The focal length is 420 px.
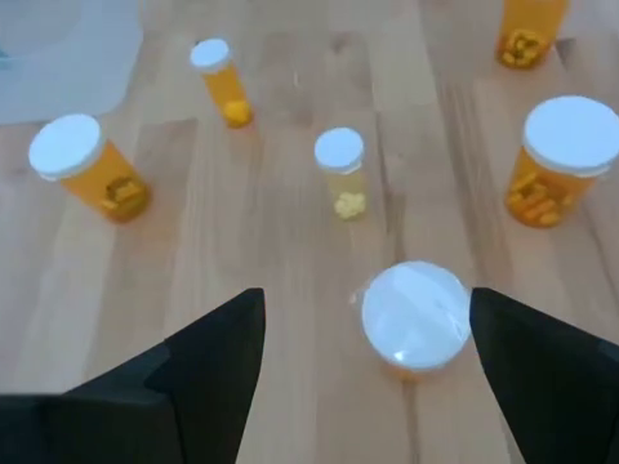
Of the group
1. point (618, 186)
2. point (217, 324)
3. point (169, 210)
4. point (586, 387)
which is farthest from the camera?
point (169, 210)

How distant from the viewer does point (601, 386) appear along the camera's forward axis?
0.059m

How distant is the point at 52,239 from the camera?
12.07 inches

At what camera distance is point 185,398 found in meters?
0.063

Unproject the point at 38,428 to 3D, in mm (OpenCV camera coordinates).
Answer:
(-24, 17, 37)

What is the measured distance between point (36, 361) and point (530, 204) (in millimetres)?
310

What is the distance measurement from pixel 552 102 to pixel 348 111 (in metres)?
0.145

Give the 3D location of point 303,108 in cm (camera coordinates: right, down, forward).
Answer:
(-0.4, -9.4, 32.1)

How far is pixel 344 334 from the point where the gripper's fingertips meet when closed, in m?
0.131

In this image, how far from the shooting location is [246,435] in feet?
0.718

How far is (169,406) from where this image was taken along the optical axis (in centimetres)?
5.9

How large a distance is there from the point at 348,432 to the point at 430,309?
0.289ft

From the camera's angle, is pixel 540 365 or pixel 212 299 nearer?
pixel 540 365

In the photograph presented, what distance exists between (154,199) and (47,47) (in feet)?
0.789

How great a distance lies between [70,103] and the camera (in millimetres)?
348

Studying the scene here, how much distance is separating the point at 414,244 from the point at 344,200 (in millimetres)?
50

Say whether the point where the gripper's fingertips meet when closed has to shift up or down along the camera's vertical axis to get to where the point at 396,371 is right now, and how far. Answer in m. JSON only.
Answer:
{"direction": "down", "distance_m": 0.054}

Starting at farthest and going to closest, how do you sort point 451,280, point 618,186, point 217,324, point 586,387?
1. point 618,186
2. point 451,280
3. point 217,324
4. point 586,387

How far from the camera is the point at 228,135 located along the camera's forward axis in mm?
322

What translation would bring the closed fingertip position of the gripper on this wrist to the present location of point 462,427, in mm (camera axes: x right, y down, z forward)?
(60, 77, 92)

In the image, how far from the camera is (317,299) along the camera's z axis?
0.247 meters

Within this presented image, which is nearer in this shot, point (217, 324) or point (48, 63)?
point (217, 324)

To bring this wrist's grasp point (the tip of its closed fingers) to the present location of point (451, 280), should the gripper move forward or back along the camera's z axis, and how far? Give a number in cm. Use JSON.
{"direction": "forward", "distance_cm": 6.2}

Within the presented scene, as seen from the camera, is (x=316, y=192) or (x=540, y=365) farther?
(x=316, y=192)

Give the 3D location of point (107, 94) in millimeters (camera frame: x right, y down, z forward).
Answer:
(-163, -111, 347)

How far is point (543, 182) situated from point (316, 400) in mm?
164

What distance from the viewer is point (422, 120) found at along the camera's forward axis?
0.295m
